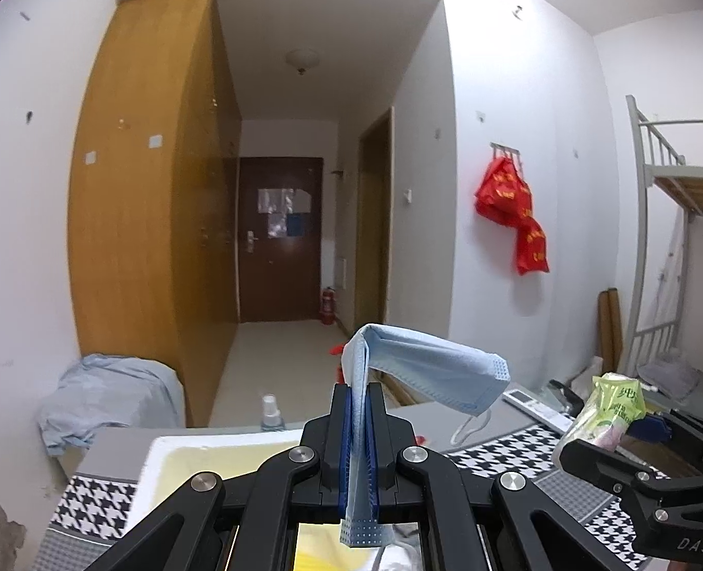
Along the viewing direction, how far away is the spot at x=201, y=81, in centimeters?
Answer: approx. 134.8 cm
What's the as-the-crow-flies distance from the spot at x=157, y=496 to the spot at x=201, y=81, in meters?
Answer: approx. 1.893 m
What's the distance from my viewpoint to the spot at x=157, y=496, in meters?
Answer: approx. 0.161 m
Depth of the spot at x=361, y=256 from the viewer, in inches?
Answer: approx. 114.3 in
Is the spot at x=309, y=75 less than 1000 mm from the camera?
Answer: no
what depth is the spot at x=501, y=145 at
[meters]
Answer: approx. 1.390 m
